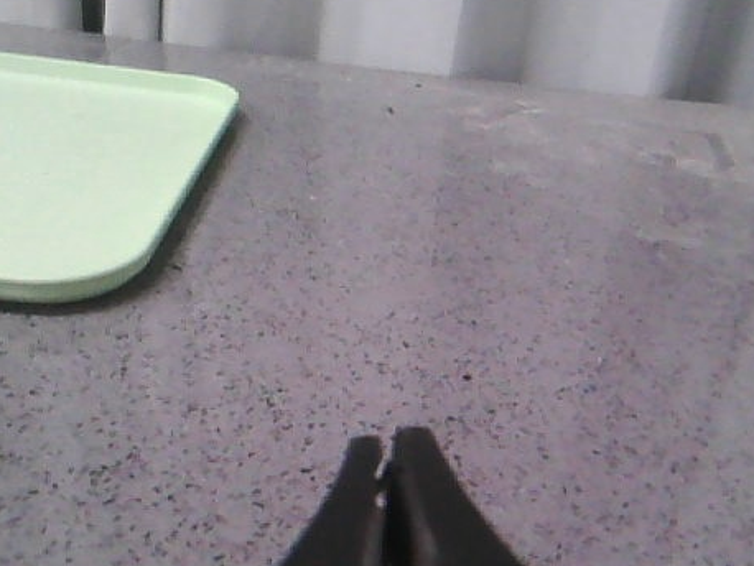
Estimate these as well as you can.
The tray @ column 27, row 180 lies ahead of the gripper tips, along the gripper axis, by 26.4 cm.
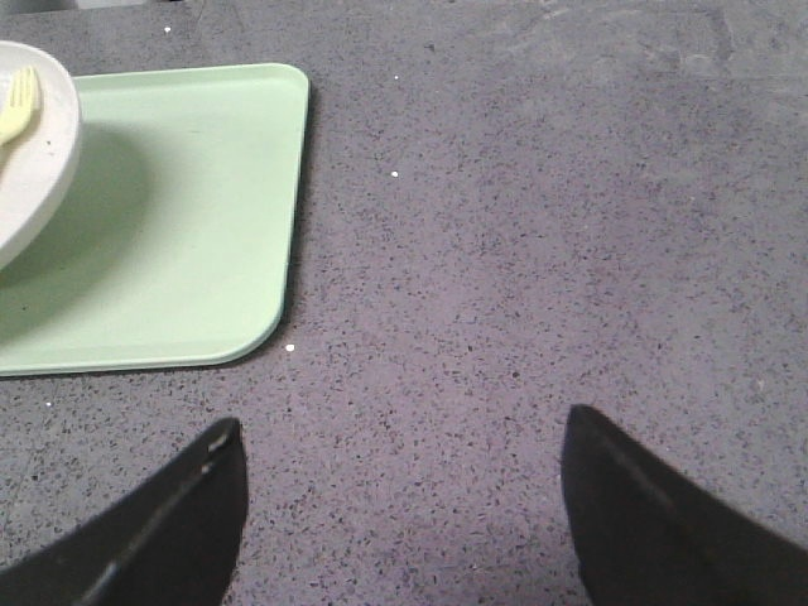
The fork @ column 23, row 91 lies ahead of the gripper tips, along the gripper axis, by 30.1 cm.
